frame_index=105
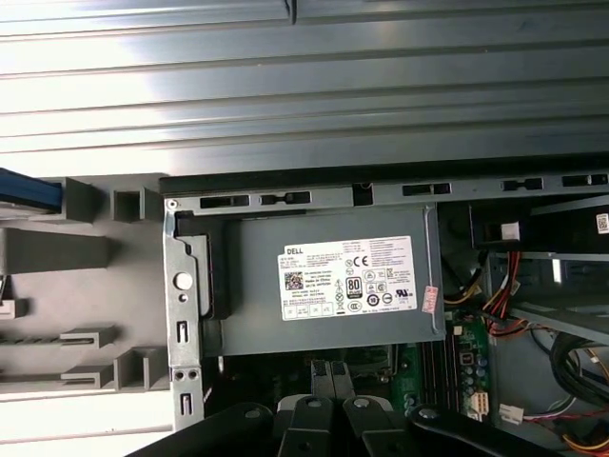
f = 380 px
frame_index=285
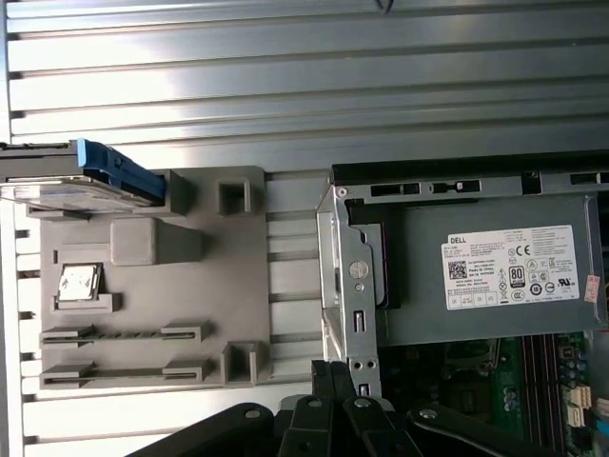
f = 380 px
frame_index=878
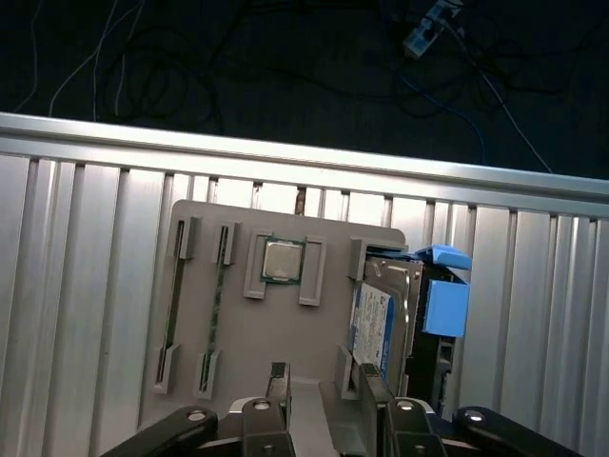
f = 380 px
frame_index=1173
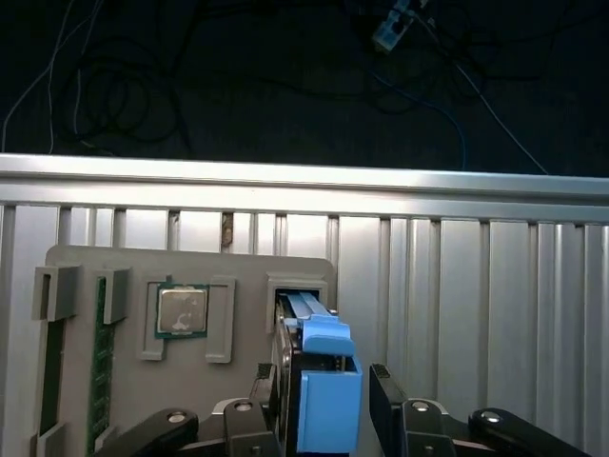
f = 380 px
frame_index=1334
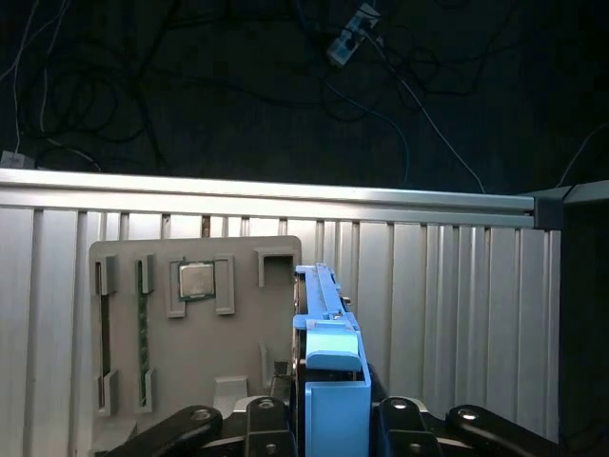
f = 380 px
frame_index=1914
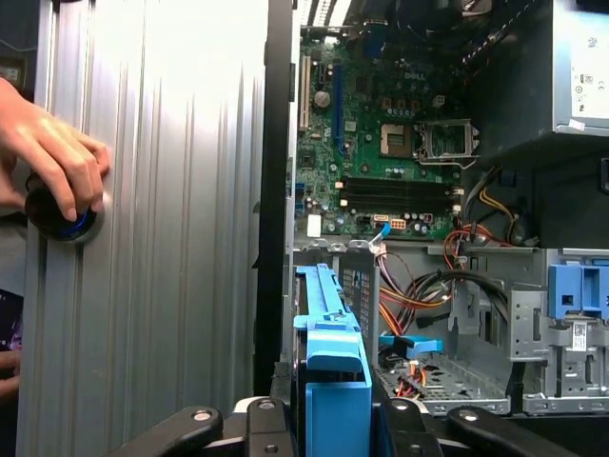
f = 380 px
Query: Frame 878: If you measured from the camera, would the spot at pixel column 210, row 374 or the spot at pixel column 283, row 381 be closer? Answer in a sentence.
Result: Looking at the spot at pixel column 210, row 374 and the spot at pixel column 283, row 381, what sits nearer the lens is the spot at pixel column 283, row 381.
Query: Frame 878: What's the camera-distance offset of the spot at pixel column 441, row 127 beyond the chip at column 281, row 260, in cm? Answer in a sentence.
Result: From the viewpoint, the spot at pixel column 441, row 127 is farther than the chip at column 281, row 260 by approximately 85.8 centimeters.
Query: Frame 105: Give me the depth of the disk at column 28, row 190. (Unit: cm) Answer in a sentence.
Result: The range from the camera to the disk at column 28, row 190 is 29.0 centimeters.
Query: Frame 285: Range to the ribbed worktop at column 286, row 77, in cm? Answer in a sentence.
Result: The distance from the camera to the ribbed worktop at column 286, row 77 is 37.7 centimeters.
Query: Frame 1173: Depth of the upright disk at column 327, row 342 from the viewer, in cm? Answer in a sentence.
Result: The upright disk at column 327, row 342 sits 13.2 centimeters from the camera.
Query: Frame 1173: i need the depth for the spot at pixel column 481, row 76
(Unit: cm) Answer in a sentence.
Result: The spot at pixel column 481, row 76 is at a depth of 115.3 centimeters.
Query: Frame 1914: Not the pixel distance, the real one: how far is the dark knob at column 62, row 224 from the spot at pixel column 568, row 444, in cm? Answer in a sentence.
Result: The actual distance between the dark knob at column 62, row 224 and the spot at pixel column 568, row 444 is close to 52.2 centimeters.
